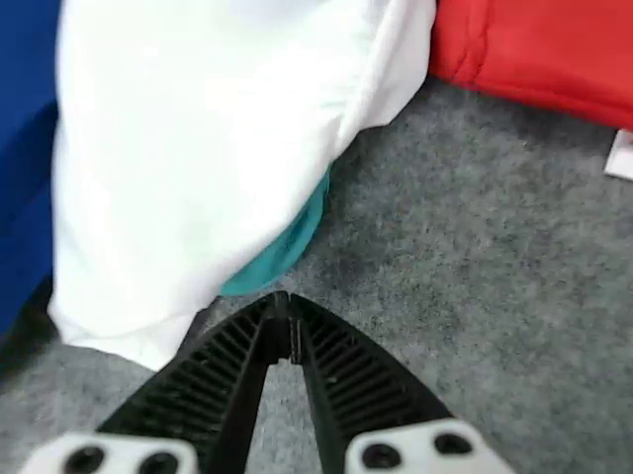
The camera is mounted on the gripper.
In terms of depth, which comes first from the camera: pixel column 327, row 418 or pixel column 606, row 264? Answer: Closer: pixel column 327, row 418
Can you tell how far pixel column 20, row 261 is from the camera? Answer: About 13.5 centimeters from the camera.
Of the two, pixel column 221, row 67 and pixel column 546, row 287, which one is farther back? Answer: Pixel column 546, row 287, I'd say.
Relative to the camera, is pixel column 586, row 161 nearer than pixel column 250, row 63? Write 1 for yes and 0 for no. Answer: 0
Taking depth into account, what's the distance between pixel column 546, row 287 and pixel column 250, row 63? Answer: Close to 12.3 centimeters.
